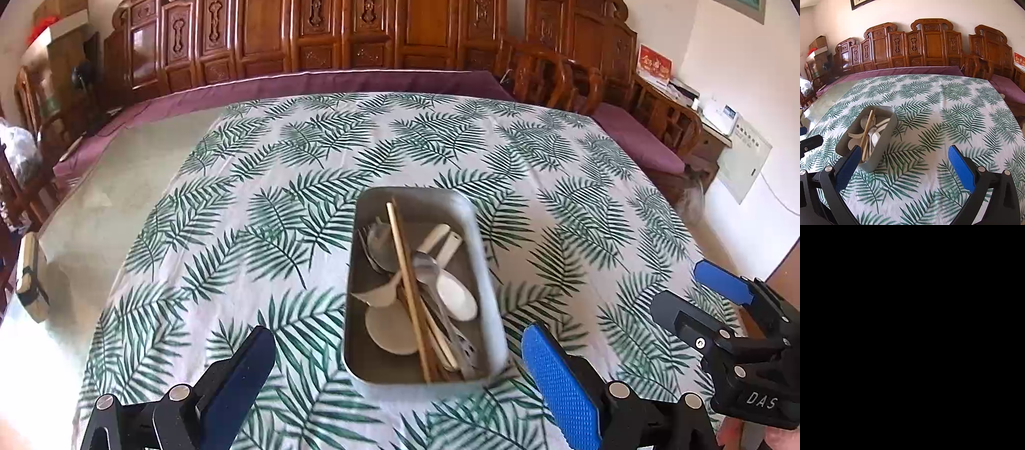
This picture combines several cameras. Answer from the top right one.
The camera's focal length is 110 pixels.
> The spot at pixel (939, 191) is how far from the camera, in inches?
approximately 7.1 inches
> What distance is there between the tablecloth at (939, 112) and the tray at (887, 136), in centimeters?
approximately 20.2 centimeters
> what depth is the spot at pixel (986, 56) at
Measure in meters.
approximately 0.962 meters
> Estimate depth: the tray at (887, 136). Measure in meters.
approximately 0.288 meters
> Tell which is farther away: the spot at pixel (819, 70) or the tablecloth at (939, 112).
the spot at pixel (819, 70)
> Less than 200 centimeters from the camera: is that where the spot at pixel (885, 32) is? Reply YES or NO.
YES
